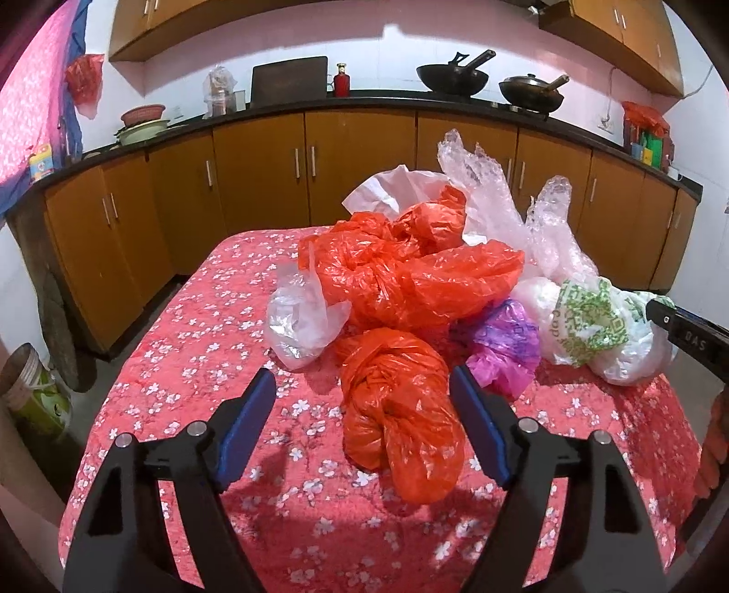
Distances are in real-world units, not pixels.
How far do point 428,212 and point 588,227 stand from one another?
1.194 m

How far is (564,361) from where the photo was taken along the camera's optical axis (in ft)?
0.569

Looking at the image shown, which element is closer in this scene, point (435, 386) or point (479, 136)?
point (435, 386)

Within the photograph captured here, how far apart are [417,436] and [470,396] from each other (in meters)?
0.029

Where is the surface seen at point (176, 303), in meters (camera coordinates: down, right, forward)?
(0.008, -0.219, 0.276)

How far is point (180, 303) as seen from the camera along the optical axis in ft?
0.904

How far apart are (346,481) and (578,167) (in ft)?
4.115

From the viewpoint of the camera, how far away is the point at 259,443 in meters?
0.150

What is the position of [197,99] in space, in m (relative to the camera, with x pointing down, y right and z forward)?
(-1.185, -1.006, 1.154)

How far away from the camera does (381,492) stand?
0.413 feet

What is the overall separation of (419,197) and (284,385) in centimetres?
23.2

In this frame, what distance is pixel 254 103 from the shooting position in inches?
44.90

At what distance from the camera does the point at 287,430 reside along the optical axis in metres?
0.159

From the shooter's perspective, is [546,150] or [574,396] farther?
[546,150]

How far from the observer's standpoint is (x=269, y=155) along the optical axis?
87.6cm

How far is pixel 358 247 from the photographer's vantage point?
0.191 metres

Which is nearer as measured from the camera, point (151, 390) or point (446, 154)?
point (151, 390)

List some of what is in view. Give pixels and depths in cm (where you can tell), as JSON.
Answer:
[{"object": "floral-covered worktop", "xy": [191, 365], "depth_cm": 20.1}, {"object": "purple bag", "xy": [501, 346], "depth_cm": 15.5}, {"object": "clear bag", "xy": [300, 319]}, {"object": "white paper sheet", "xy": [387, 187], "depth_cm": 32.2}, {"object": "larger knotted orange bag", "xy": [410, 273], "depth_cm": 16.5}, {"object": "twisted orange bag", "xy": [401, 419], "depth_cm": 11.5}]
